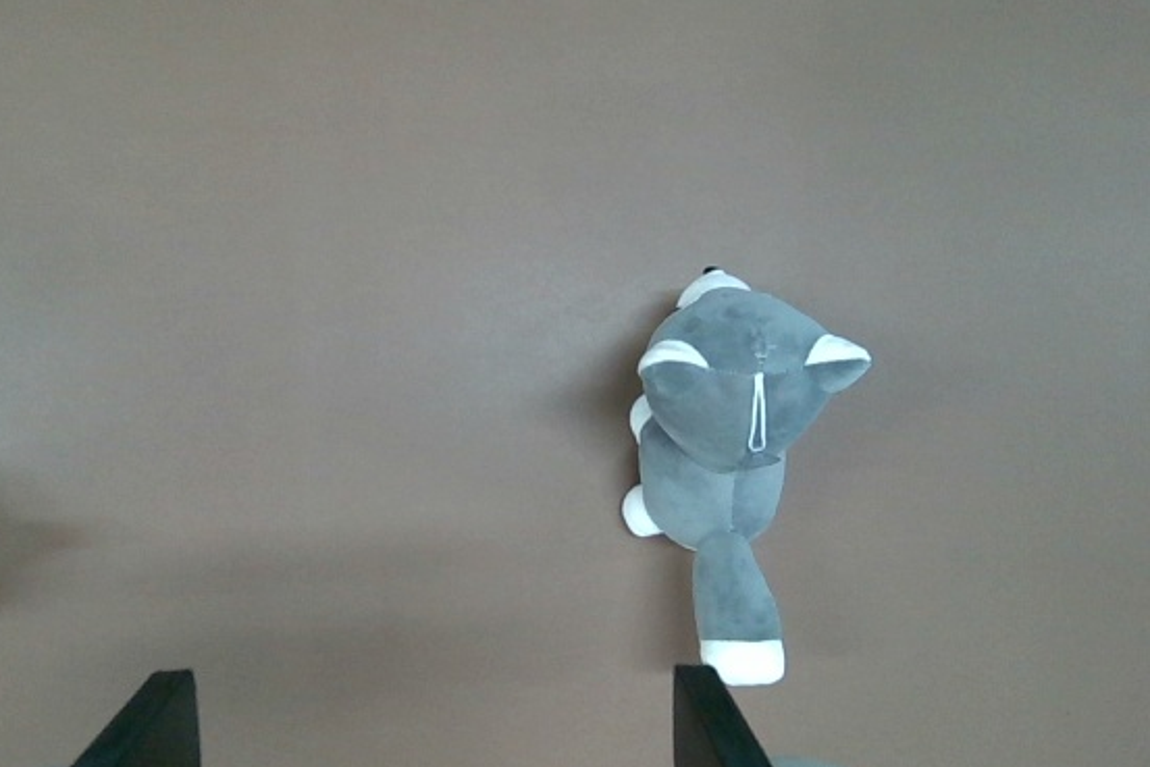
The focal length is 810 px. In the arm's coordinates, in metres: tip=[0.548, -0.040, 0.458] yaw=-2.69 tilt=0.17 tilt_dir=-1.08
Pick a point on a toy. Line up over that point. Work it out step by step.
Toy: pixel (741, 371)
Spot straight below the gripper: (475, 493)
Error right in the image ≈ 0.161 m
Error up in the image ≈ 0.082 m
Image right, in the arm's axes = (cos(yaw), sin(yaw)) = (cos(-2.69), sin(-2.69)) = (-0.900, -0.436)
Image up, in the arm's axes = (-sin(yaw), cos(yaw)) = (0.436, -0.900)
Move = error right * image right + error up * image up = 0.161 * (-0.900, -0.436) + 0.082 * (0.436, -0.900) = (-0.109, -0.144) m
Target = tip + move = (0.548, -0.040) + (-0.109, -0.144) = (0.439, -0.184) m
Distance to move = sqrt((-0.109)^2 + (-0.144)^2) = 0.181 m
Lined up already (within 0.02 m)? 0.181 >= 0.02, so no
